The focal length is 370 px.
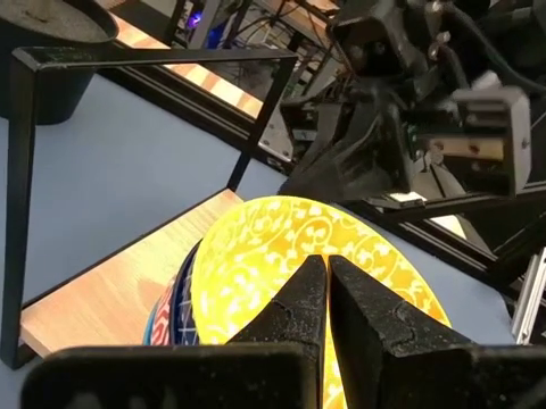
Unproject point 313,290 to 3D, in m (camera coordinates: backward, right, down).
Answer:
(-0.080, 0.009, 0.019)

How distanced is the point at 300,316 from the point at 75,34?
35.7cm

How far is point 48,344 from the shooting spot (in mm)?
185

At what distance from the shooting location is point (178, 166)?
0.411 m

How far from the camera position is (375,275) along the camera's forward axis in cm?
19.3

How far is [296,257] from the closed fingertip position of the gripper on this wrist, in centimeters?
9.0

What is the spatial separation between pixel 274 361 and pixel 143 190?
1.142 ft

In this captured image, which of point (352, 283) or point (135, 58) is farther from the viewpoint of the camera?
point (135, 58)

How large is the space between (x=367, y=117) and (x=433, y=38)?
0.062 m

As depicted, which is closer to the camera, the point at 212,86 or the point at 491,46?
the point at 491,46

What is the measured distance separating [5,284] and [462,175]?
0.782 feet

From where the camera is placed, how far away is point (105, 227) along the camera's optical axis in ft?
1.005

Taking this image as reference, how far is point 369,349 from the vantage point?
66mm

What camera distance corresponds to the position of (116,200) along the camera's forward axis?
0.333 m

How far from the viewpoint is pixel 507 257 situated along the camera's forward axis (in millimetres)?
551

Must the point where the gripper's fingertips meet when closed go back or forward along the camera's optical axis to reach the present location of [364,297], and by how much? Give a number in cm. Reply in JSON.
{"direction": "back", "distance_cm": 3.3}

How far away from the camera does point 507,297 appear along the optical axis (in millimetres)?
563

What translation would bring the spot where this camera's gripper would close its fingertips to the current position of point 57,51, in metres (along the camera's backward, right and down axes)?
(-0.014, -0.086, -0.070)

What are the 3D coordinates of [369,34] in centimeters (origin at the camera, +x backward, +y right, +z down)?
(-21.7, 5.8, -10.2)

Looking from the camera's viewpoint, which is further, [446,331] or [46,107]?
[46,107]

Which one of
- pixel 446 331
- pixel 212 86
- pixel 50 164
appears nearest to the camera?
pixel 446 331

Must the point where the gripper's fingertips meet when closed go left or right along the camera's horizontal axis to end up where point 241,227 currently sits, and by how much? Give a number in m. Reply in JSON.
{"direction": "left", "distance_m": 0.030}

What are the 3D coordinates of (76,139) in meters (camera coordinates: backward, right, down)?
(-0.365, -0.189, -0.063)

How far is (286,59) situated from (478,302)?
17.61 inches

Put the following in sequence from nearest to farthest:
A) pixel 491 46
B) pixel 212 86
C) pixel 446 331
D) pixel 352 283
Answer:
pixel 446 331 → pixel 352 283 → pixel 491 46 → pixel 212 86

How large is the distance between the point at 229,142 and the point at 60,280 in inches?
11.20

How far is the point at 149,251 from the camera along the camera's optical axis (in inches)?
9.99
